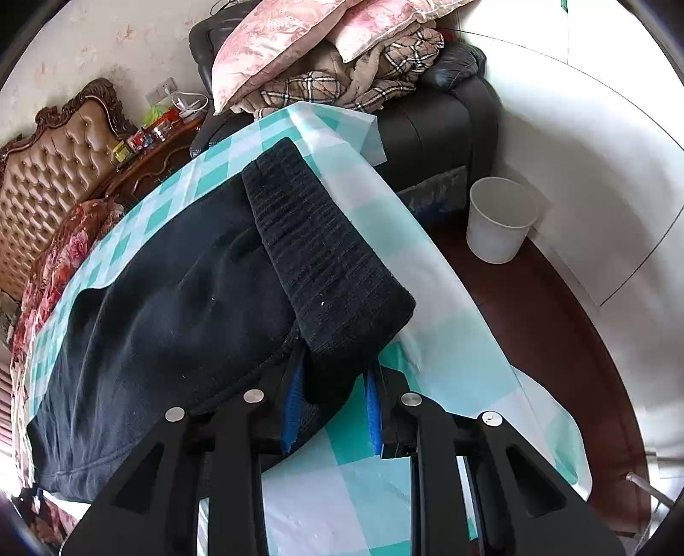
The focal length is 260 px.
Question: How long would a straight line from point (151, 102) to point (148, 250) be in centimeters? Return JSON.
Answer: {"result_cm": 134.7}

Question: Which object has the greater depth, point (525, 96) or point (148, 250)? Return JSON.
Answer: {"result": "point (525, 96)"}

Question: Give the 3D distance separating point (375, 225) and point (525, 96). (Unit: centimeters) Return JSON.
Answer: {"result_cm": 73.5}

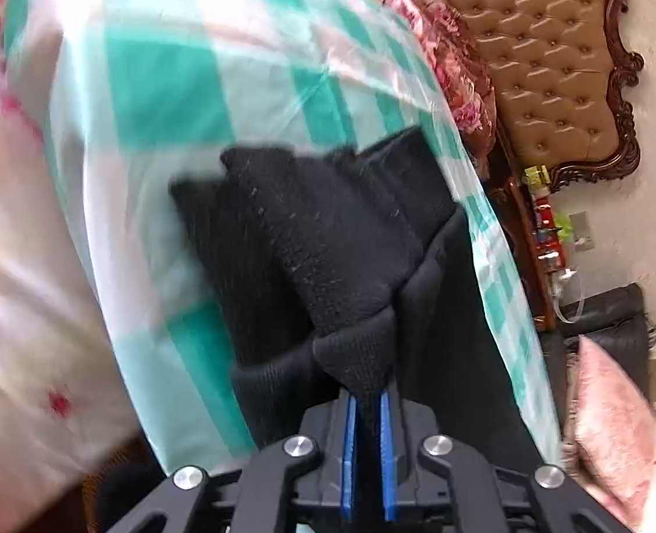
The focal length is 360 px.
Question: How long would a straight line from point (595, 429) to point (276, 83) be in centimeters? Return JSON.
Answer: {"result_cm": 110.0}

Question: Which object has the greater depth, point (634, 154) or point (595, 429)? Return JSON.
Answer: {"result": "point (634, 154)"}

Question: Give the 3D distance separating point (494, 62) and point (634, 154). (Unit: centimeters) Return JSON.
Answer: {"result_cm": 69.4}

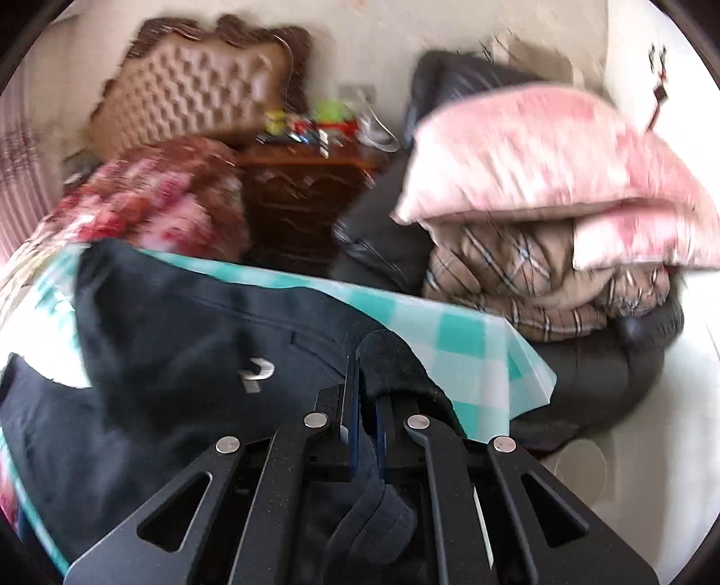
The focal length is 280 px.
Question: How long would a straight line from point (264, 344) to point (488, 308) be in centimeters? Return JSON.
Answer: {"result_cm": 37.1}

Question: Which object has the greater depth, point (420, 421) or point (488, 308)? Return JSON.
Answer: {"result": "point (488, 308)"}

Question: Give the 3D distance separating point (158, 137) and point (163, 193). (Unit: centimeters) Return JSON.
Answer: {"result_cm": 91.7}

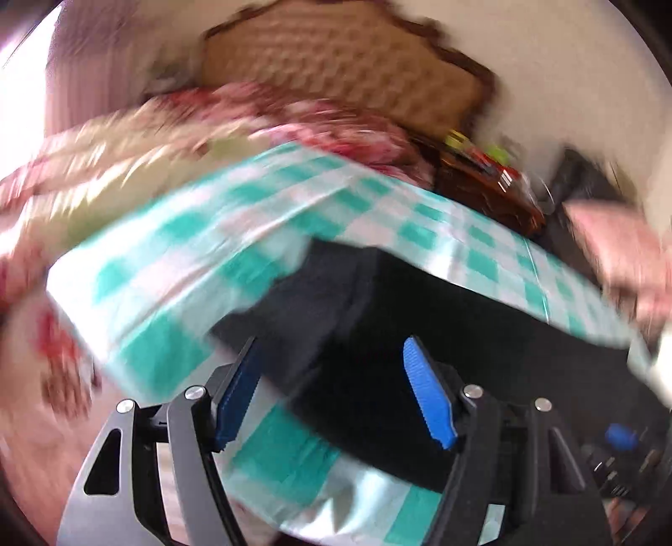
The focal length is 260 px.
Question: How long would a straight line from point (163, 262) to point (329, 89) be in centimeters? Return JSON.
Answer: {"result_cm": 150.5}

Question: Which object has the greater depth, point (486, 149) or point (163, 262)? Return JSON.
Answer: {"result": "point (486, 149)"}

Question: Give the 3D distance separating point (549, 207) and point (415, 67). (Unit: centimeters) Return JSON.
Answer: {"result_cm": 99.5}

